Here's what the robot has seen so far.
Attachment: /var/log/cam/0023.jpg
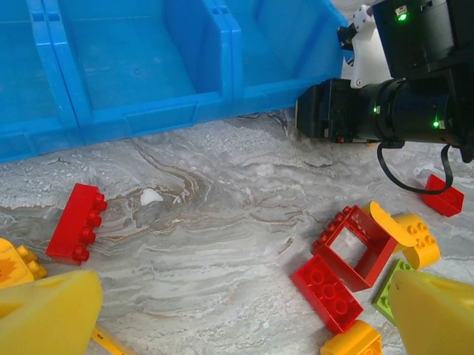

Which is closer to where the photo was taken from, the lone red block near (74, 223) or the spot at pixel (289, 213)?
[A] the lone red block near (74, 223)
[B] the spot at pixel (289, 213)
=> A
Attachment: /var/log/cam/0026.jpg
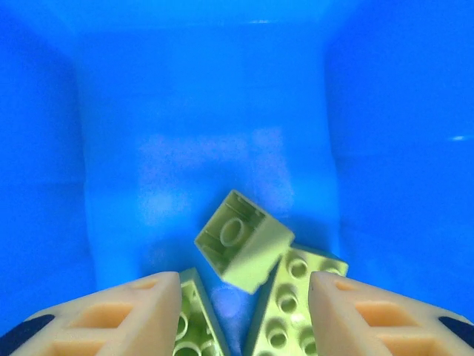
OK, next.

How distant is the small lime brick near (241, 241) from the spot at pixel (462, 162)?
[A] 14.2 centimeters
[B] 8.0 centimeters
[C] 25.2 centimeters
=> B
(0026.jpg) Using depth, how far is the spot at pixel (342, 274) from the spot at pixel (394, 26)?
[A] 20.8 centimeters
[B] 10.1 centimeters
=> B
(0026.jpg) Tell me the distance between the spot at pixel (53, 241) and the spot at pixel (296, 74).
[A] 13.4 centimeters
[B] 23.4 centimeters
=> A
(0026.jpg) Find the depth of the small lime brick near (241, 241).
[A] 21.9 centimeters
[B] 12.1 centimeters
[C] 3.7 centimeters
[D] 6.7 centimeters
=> B
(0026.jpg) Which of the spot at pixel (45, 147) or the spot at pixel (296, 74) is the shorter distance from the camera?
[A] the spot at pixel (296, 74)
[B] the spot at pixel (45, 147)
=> B
